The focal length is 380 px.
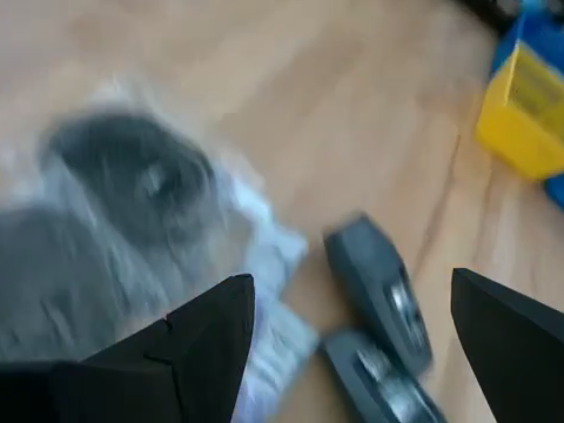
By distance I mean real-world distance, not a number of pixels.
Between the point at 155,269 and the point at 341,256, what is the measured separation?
103mm

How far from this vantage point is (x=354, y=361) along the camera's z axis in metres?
0.208

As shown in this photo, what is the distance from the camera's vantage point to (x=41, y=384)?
0.125ft

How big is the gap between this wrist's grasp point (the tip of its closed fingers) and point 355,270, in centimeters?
11.8

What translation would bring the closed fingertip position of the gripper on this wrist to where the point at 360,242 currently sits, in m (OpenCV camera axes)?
(0.030, -0.001, 0.128)

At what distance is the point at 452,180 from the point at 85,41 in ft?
1.075

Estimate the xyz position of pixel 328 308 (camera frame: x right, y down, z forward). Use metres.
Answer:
(0.031, 0.064, 0.248)

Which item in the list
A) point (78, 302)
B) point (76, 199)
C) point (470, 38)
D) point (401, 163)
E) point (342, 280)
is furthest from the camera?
point (470, 38)

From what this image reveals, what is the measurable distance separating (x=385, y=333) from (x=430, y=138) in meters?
0.238

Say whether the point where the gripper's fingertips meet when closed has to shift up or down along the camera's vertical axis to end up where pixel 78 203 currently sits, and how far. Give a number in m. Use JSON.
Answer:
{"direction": "up", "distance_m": 0.024}

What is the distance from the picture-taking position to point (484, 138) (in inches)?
15.83

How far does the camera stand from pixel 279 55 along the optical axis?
0.346 m

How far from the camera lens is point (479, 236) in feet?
1.116

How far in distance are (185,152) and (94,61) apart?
0.315 feet

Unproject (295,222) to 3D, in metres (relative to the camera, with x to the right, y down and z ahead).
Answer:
(0.010, 0.008, 0.269)

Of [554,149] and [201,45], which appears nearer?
[201,45]

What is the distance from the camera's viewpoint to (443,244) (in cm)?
31.7

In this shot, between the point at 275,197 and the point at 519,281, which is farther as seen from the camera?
the point at 519,281

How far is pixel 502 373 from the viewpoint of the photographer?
76 millimetres

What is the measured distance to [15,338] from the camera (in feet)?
0.563

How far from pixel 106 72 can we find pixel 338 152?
0.180m

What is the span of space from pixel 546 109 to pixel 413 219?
0.313m

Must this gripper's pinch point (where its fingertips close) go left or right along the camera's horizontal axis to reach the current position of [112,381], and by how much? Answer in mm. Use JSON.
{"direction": "left", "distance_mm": 40}

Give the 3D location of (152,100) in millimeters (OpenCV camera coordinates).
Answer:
(-89, -76, 271)

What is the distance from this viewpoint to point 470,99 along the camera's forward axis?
1.482ft

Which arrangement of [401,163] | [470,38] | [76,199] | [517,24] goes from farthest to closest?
[470,38], [517,24], [401,163], [76,199]

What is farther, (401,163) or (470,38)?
(470,38)
